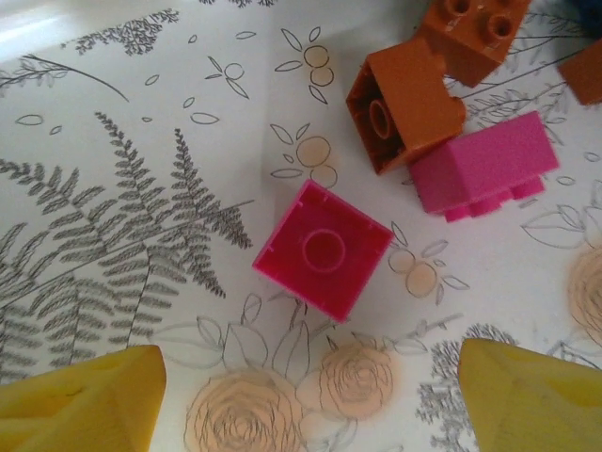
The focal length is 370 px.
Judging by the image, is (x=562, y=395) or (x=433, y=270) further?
(x=433, y=270)

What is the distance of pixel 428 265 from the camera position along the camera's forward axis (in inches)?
5.31

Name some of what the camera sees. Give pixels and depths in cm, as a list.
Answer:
- paler pink brick (480, 165): 10.7 cm
- magenta brick (323, 250): 11.0 cm
- brown brick (400, 108): 10.6 cm

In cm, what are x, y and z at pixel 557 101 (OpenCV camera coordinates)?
(10.2, -5.0, 14.6)

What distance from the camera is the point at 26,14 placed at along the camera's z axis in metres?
0.13

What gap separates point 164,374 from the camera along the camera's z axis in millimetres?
96

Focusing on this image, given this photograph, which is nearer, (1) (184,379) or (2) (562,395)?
(2) (562,395)

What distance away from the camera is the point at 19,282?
12.1cm

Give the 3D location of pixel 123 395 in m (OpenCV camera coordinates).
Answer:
(-0.037, 0.035, 0.075)

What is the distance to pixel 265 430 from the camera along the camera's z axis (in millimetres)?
124

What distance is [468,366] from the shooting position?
89mm

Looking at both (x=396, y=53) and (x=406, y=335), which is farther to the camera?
(x=406, y=335)

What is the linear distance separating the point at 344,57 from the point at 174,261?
0.10 metres

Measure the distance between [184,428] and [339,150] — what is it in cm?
11.1

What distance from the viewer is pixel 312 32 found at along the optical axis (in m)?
0.14

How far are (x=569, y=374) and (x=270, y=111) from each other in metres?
0.12

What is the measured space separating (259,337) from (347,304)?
0.04m

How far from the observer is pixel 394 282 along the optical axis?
13.3 centimetres
